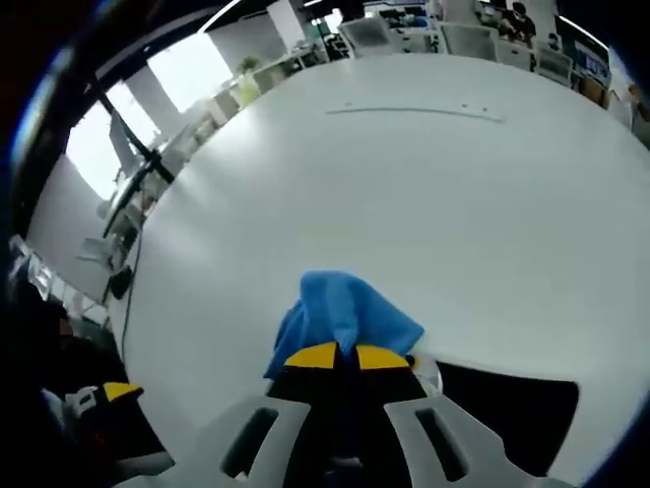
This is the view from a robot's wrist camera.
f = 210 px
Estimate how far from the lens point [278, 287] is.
6.9 inches

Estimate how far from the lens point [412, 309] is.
5.3 inches

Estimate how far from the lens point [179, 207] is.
13.6 inches

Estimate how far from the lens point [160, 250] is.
11.4 inches

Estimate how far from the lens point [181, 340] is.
7.1 inches

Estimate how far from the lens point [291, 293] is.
6.7 inches

